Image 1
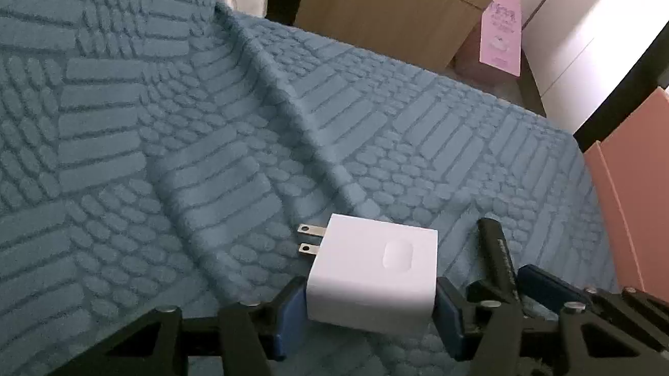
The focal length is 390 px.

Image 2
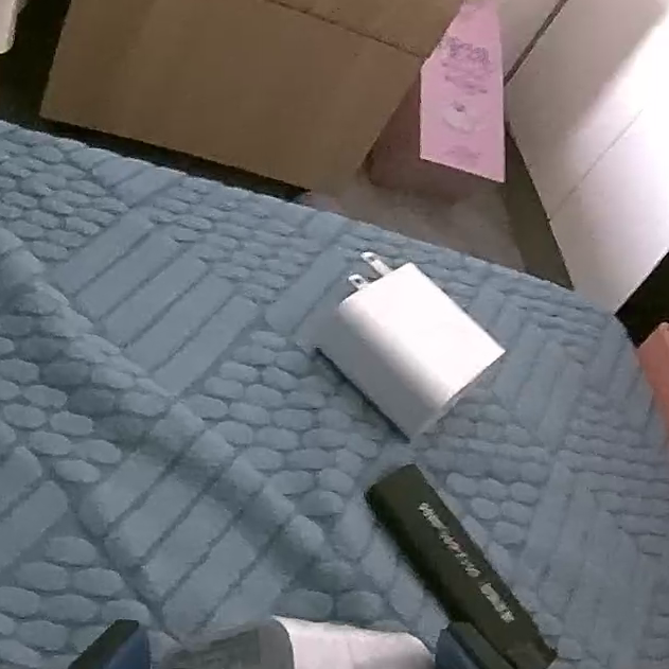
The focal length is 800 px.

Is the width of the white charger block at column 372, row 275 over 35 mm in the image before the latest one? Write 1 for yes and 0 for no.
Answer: 1
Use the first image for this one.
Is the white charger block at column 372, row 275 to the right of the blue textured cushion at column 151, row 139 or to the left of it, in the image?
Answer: Right
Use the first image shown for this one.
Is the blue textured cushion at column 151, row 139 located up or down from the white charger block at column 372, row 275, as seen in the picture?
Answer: Up
